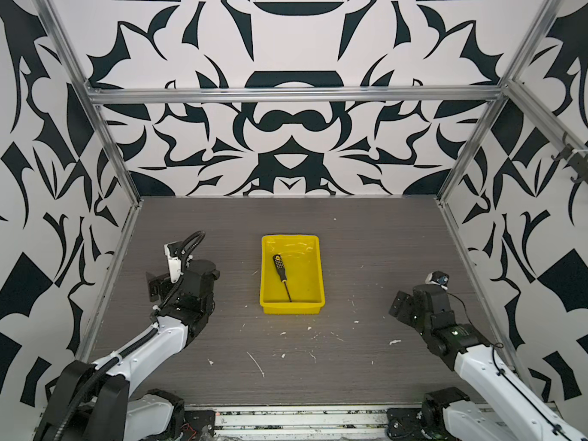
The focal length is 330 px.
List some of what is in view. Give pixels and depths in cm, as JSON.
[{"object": "black yellow screwdriver", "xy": [278, 261], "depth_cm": 101.8}, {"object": "yellow plastic bin", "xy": [301, 255], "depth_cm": 107.0}, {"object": "aluminium cage frame", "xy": [510, 92], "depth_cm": 89.8}]
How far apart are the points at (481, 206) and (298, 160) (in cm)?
62.2
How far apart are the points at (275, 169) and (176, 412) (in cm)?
81.4
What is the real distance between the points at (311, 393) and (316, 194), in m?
0.719
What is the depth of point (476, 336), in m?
0.589
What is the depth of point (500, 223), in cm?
96.9
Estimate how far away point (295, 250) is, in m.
1.068
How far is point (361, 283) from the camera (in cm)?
100.5
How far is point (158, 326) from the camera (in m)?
0.563
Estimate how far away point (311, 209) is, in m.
1.257
